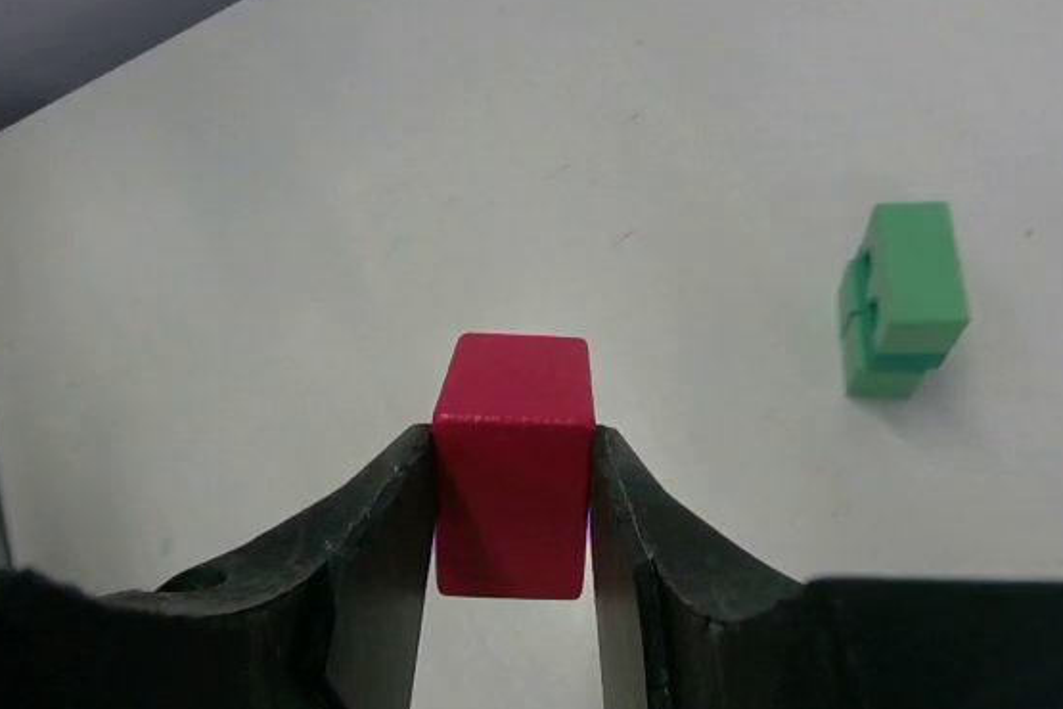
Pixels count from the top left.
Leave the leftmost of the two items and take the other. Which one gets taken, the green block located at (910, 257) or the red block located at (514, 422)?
the green block
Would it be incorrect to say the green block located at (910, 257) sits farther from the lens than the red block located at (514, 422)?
no
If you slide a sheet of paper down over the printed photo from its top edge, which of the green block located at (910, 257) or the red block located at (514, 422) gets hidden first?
the green block
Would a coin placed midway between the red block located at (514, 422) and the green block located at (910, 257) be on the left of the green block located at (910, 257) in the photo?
yes
